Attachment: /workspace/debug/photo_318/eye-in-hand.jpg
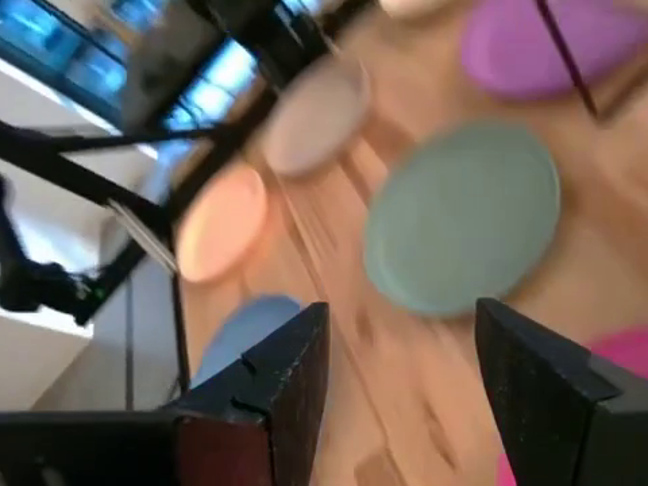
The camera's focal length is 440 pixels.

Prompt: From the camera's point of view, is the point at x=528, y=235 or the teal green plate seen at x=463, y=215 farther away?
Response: the teal green plate seen at x=463, y=215

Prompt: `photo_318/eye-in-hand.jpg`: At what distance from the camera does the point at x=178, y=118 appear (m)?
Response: 1.04 m

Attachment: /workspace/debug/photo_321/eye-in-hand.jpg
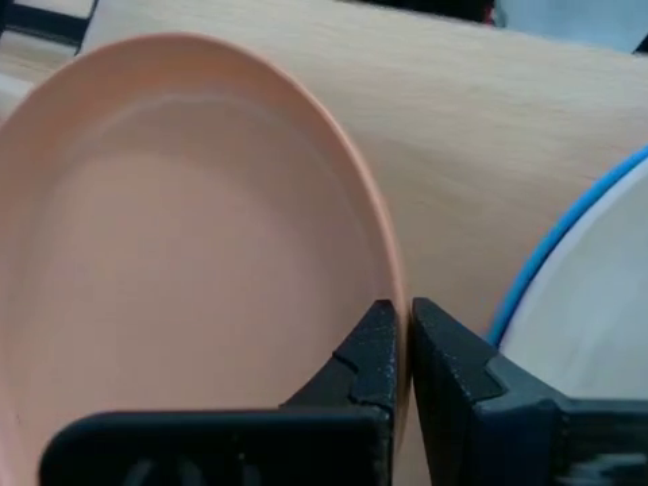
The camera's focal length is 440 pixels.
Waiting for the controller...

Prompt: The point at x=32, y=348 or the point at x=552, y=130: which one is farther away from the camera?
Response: the point at x=32, y=348

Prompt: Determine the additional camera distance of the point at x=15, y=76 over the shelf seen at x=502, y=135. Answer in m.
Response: 0.26 m

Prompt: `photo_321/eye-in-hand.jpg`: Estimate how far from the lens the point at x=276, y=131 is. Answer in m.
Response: 0.14 m

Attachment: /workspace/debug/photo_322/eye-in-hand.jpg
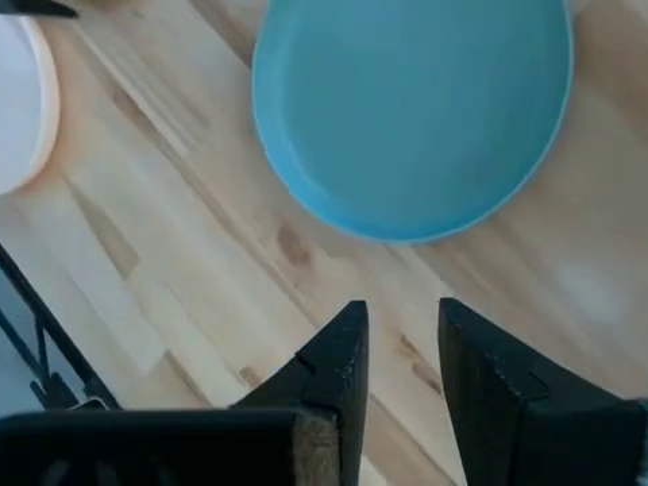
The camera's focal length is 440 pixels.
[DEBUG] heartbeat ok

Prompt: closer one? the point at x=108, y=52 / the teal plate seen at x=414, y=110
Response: the teal plate seen at x=414, y=110

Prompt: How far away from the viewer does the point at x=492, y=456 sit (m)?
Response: 0.07 m

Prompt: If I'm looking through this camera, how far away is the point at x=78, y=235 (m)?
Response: 0.41 m

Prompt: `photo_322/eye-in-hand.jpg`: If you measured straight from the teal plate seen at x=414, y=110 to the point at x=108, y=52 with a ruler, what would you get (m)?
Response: 0.26 m

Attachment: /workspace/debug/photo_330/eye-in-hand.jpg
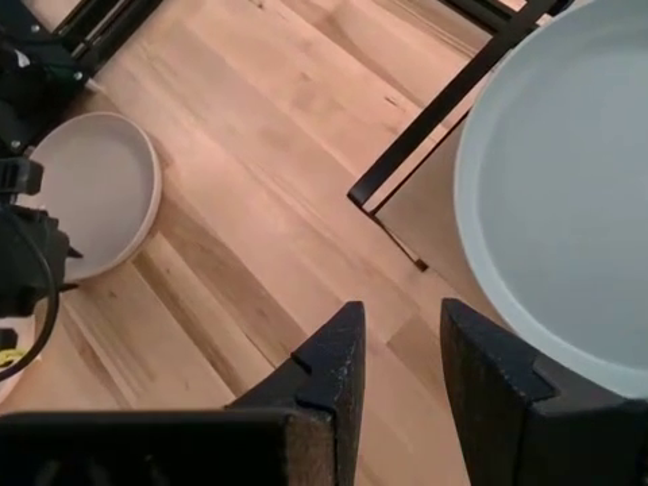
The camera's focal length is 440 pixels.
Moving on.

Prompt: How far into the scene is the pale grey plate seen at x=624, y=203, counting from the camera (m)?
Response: 0.20 m

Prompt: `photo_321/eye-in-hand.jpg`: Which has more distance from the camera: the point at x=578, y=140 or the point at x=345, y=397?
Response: the point at x=578, y=140

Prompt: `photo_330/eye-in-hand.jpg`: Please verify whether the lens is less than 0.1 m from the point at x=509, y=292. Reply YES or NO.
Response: NO

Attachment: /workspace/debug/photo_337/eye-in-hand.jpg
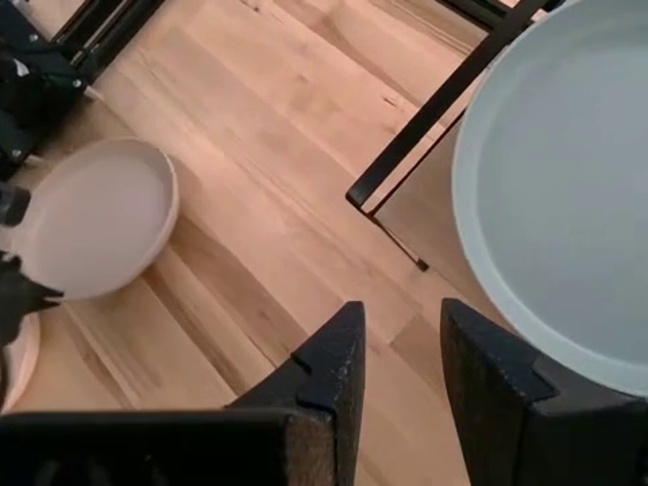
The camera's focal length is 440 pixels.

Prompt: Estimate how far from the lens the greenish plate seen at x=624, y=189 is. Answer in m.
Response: 0.20 m

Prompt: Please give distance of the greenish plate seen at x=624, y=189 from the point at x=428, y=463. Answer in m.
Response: 0.26 m

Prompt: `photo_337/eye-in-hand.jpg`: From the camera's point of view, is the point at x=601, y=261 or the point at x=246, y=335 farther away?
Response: the point at x=246, y=335

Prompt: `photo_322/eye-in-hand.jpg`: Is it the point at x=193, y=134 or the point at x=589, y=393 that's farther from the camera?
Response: the point at x=193, y=134

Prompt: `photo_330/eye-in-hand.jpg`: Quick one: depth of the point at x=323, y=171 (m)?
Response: 0.43 m

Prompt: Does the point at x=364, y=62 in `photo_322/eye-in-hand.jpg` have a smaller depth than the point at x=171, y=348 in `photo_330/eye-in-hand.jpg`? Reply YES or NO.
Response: YES

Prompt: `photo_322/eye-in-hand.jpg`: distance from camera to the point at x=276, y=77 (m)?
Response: 0.29 m

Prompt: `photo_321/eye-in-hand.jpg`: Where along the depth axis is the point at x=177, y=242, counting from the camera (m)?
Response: 0.16 m

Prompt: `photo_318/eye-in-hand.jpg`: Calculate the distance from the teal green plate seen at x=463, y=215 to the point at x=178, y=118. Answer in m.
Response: 0.84 m

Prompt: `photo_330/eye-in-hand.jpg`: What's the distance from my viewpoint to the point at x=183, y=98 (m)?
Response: 0.50 m

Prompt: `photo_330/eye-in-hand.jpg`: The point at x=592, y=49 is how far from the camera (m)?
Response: 0.20 m

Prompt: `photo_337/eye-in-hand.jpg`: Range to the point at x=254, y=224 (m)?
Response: 0.44 m

